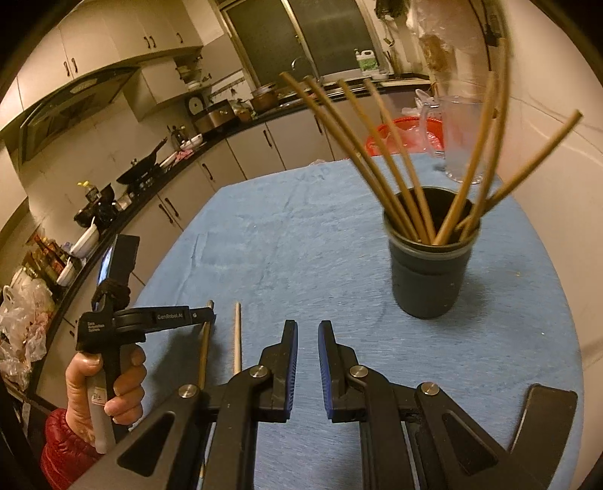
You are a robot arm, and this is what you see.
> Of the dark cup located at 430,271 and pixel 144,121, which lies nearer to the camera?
The dark cup located at 430,271 sits closer.
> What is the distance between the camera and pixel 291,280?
Roughly 29.1cm.
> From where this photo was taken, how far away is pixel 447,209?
Approximately 17.3cm.
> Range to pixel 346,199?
Looks like 37.9cm.
